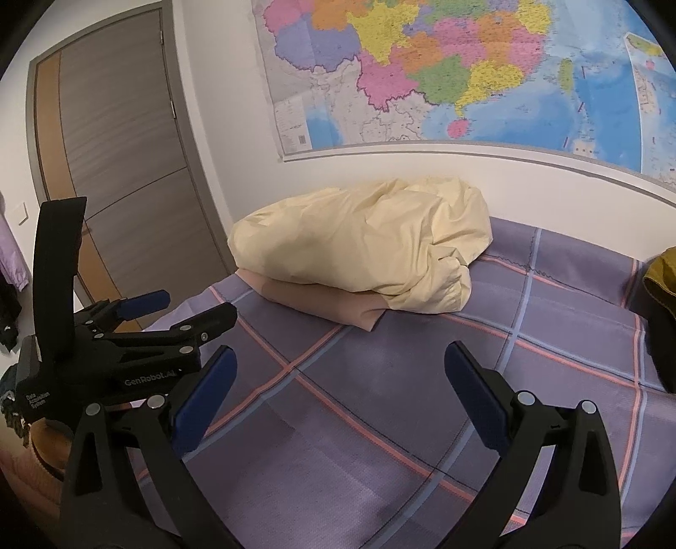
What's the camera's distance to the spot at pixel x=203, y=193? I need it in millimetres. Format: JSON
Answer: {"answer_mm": 1110}
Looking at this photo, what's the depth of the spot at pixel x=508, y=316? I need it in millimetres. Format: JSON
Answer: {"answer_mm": 243}
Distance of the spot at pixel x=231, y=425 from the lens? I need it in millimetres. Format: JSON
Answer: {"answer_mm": 189}
